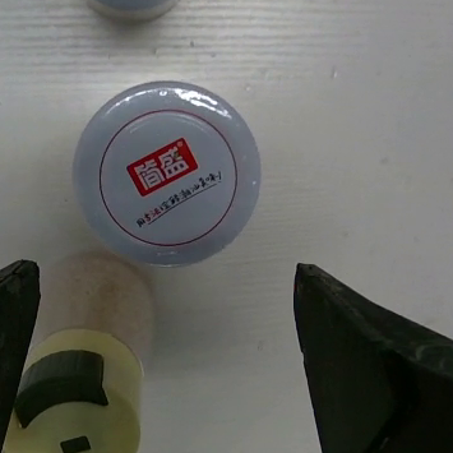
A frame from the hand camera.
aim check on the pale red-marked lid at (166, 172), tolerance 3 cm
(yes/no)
Yes
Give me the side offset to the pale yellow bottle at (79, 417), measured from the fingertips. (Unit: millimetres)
28 mm left
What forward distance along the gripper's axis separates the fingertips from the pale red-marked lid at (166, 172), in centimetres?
3.1 cm
